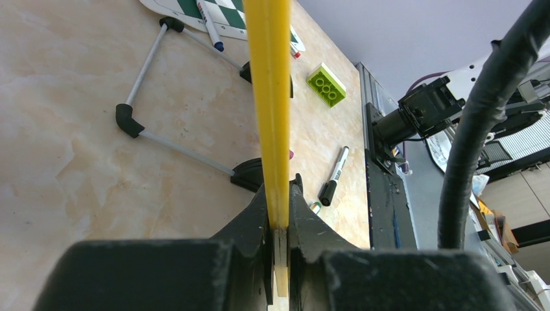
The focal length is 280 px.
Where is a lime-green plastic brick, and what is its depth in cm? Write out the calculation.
Pixel: (325, 84)
Edges: (314, 71), (340, 101)
Size in the image = √((340 - 314)² + (101 - 71)²) = 40 px
Real size ≈ 6.8 cm
Distance = focal length × real size / size in the image = 280 × 6.8 / 40 = 47.6 cm
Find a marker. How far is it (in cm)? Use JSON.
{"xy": [215, 37], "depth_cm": 32.0}
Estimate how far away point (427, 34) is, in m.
0.72
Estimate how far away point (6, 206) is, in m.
0.14
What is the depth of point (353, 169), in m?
0.43
